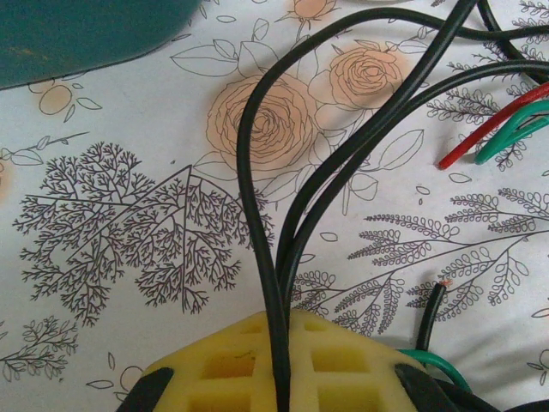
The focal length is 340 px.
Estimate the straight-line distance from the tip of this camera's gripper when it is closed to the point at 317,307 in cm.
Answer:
1.3

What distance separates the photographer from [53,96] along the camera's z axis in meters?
0.124

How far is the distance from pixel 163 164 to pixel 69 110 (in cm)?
4.3

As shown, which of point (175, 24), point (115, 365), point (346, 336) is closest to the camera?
point (346, 336)

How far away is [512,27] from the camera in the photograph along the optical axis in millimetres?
124

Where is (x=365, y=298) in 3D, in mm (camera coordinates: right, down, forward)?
(27, 28, 100)

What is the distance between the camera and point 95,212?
11.1 cm

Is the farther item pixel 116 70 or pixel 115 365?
pixel 116 70

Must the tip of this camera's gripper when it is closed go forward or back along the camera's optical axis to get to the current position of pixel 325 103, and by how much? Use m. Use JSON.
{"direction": "forward", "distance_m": 0.025}

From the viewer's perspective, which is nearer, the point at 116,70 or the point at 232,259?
the point at 232,259

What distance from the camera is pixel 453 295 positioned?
10.0 centimetres

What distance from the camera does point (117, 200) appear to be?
11.2 centimetres

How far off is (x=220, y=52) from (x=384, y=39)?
62 millimetres

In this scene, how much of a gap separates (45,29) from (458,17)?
113 mm

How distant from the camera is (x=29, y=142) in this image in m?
0.119

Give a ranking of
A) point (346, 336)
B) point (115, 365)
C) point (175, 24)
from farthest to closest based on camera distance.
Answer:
1. point (175, 24)
2. point (115, 365)
3. point (346, 336)

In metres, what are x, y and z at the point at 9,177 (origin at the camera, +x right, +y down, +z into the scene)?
(-0.094, -0.010, 0.115)

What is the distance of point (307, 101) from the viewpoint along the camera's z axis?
0.390 ft

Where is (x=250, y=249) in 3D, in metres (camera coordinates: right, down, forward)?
(-0.009, 0.013, 0.106)

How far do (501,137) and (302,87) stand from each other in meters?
0.068

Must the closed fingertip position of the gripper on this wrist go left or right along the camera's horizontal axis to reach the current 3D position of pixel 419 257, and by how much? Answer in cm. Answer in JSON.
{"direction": "right", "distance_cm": 4.2}

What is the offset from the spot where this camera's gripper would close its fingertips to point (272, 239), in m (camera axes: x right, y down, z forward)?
(-0.003, -0.024, 0.013)

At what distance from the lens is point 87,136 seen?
0.389 ft

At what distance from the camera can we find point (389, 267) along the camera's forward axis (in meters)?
0.103

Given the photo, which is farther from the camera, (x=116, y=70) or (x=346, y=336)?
(x=116, y=70)

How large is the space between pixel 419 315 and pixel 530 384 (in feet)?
0.111

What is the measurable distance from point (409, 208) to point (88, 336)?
0.107 metres
